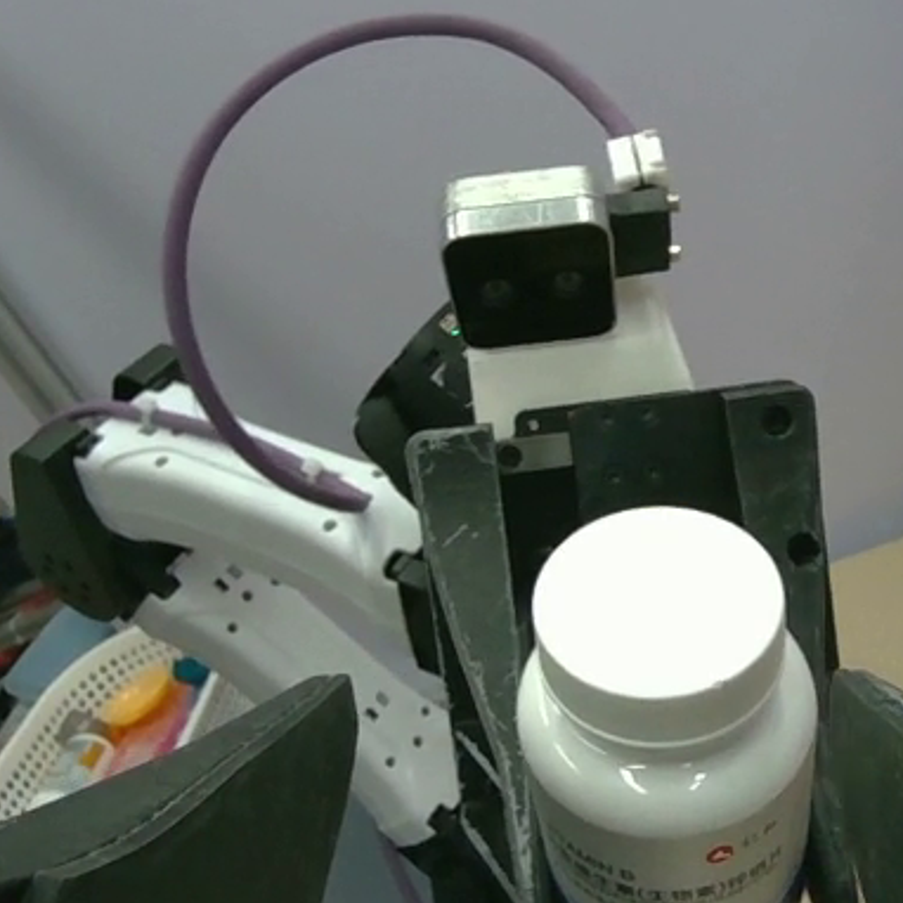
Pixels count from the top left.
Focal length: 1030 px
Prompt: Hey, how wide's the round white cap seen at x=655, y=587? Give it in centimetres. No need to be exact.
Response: Around 4 centimetres.

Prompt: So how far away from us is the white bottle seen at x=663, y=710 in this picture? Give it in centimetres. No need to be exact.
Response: Around 14 centimetres.

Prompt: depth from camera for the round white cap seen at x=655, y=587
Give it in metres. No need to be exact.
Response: Around 0.16 metres.

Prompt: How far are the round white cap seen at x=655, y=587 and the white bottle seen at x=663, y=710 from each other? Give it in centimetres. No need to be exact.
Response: Around 2 centimetres.

